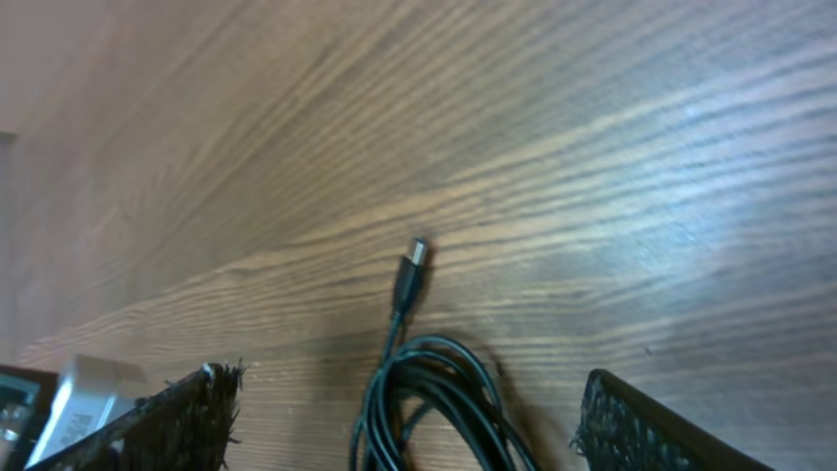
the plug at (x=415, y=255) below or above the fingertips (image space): above
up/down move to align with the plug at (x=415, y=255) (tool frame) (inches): down: 1.6
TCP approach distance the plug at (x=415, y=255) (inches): 5.7
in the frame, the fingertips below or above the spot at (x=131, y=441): above
